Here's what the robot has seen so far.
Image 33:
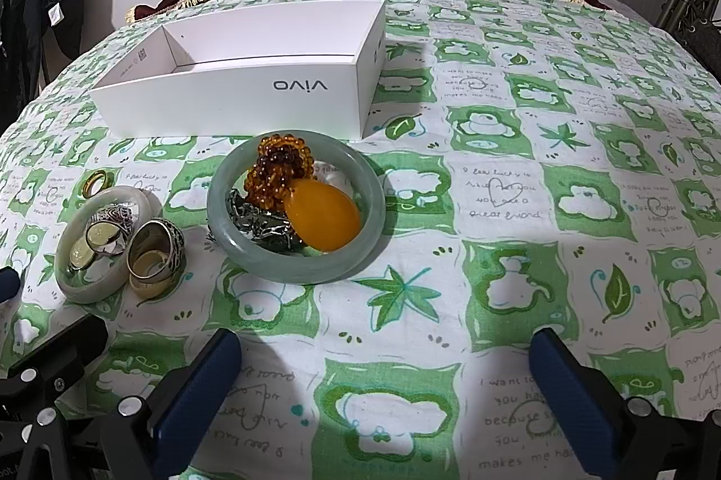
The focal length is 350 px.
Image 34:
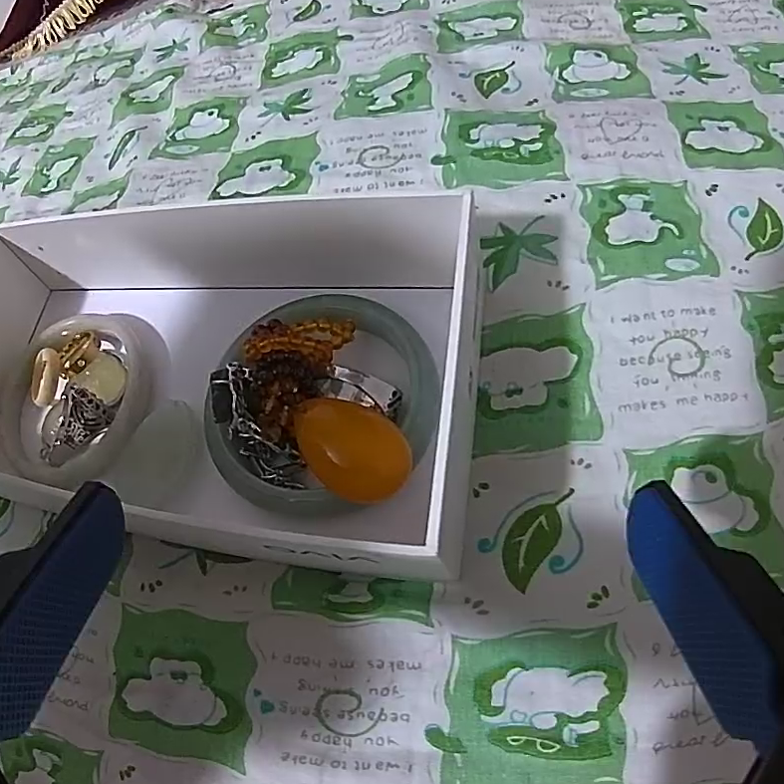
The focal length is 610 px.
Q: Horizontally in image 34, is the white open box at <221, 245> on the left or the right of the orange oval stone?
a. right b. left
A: b.
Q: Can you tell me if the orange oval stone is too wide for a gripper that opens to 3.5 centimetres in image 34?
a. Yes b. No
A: b.
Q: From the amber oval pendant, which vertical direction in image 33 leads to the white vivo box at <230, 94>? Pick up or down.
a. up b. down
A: a.
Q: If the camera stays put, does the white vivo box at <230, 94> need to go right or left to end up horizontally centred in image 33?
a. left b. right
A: b.
